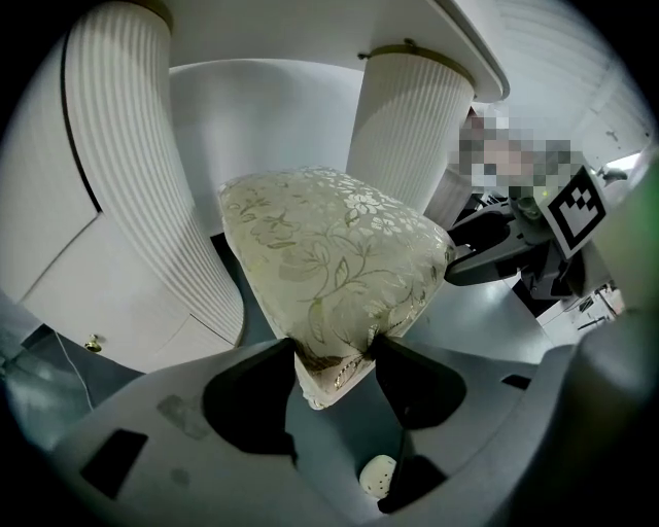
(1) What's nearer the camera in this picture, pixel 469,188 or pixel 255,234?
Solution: pixel 255,234
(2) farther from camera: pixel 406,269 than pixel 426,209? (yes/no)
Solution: no
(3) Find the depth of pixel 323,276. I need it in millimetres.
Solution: 99 millimeters
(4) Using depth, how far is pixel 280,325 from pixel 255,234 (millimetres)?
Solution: 73 millimeters
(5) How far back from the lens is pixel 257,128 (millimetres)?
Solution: 482 millimeters
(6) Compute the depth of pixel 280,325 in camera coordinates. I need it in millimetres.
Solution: 85 millimeters
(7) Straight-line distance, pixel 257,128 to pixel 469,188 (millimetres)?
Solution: 1343 millimeters
